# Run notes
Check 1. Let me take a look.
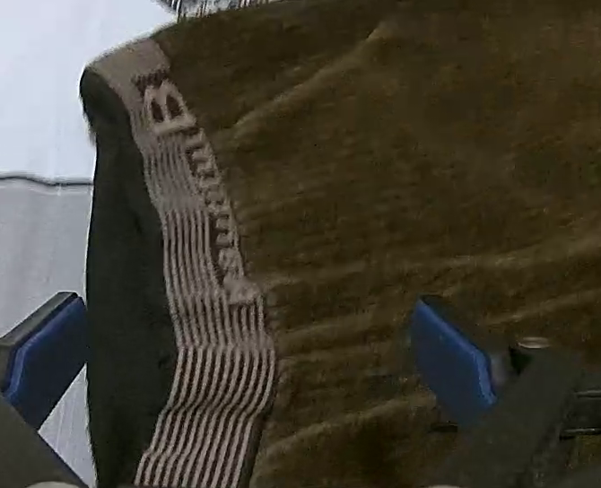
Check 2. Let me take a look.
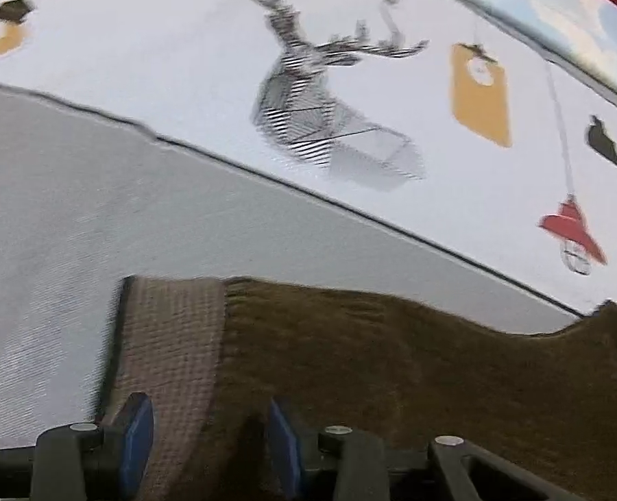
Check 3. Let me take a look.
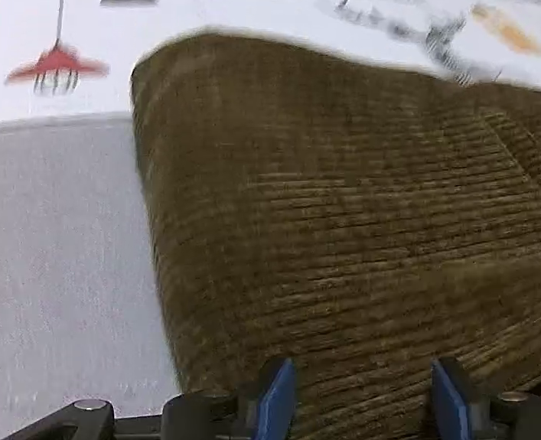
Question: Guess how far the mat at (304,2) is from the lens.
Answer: 562 millimeters

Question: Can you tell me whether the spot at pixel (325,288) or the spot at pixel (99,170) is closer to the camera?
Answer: the spot at pixel (325,288)

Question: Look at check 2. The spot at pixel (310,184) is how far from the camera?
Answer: 311 millimeters

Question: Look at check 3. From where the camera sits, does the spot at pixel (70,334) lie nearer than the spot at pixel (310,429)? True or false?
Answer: false

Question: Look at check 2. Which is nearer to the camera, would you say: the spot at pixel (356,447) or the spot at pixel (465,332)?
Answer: the spot at pixel (356,447)

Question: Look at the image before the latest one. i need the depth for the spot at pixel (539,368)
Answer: 273 millimeters

